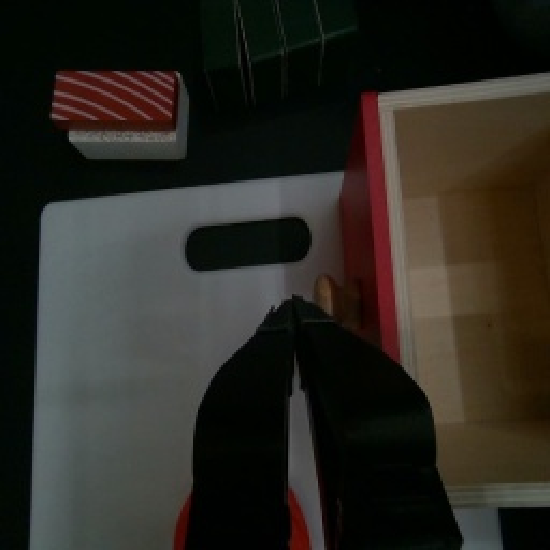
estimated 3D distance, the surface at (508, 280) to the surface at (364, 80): 13.6 cm.
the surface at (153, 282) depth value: 21.6 cm.
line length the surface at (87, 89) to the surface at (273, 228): 13.5 cm.
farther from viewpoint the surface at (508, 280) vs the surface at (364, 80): The surface at (364, 80).
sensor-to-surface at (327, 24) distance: 20.2 cm.
